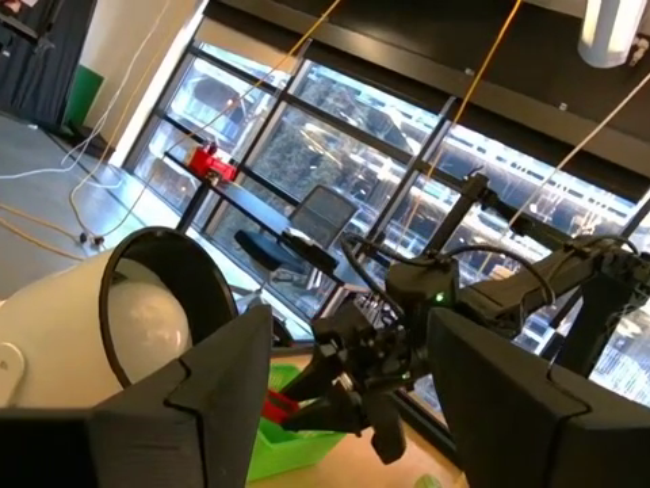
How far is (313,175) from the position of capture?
400.4 cm

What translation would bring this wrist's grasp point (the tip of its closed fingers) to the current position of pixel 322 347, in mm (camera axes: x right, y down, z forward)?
(-9, 98, 393)

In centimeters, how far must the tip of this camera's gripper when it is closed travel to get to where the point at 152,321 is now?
16.1

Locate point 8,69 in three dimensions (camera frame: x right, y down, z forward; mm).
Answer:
(-2921, -1608, 3902)

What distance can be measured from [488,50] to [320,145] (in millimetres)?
1538

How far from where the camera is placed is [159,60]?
4.64 metres

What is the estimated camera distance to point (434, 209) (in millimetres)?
3497

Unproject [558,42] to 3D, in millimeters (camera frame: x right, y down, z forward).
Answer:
(1586, -1370, 3041)

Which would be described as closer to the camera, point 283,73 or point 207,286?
point 207,286

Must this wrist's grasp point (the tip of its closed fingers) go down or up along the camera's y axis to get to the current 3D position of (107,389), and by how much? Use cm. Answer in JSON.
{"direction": "down", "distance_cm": 4.6}

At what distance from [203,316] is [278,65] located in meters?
4.34

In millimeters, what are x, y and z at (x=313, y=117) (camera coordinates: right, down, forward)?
(-113, -1171, 4066)

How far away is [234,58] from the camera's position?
14.683 feet

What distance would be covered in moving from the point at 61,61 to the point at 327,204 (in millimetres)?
3268

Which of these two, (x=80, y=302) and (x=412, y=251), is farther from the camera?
(x=412, y=251)

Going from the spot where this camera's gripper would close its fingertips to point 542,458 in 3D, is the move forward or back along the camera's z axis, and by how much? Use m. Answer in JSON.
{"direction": "back", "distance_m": 0.047}

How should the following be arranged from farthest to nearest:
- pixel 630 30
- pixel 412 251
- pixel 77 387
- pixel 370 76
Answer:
pixel 370 76 > pixel 412 251 > pixel 630 30 > pixel 77 387

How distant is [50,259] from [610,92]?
3556 millimetres

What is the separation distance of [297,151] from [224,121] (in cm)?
95.2

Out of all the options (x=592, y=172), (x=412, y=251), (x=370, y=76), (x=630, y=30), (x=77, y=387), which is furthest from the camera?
(x=370, y=76)

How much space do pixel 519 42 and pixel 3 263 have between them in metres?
3.50

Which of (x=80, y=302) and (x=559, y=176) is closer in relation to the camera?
(x=80, y=302)

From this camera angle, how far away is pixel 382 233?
3.66m

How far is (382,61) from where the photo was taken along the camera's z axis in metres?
3.62

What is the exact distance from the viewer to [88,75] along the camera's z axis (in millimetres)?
4676

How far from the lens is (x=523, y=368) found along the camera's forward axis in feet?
0.24

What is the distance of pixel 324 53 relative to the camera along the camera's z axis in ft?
13.38
